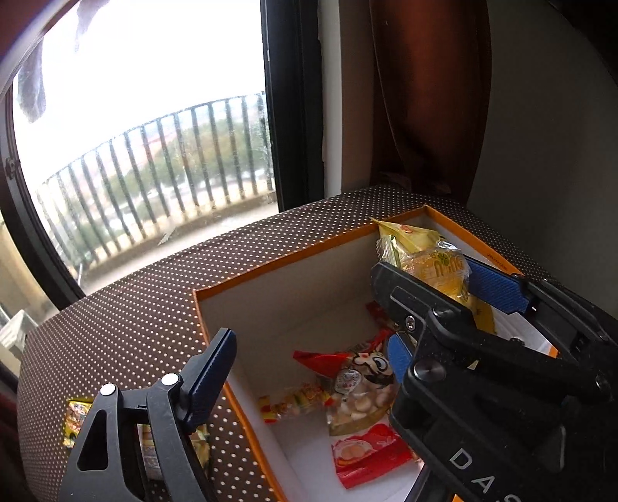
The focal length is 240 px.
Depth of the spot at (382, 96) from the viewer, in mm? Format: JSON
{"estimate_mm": 440}
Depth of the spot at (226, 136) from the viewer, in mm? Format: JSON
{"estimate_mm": 509}
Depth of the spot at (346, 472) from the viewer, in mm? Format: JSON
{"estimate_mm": 166}
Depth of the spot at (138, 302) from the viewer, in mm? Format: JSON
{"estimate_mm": 333}
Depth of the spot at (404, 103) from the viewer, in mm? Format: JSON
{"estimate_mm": 414}
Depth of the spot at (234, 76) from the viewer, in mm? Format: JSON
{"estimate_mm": 410}
